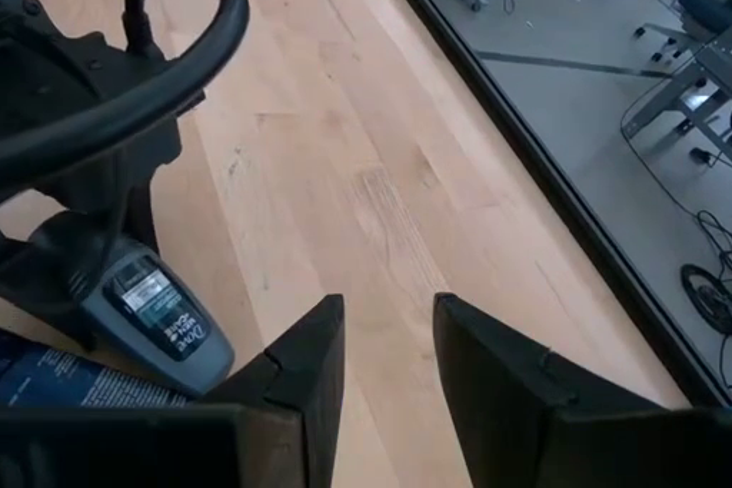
Is the bottle located at (x=12, y=372) less than 42 centimetres from where the fingers end?
=> yes
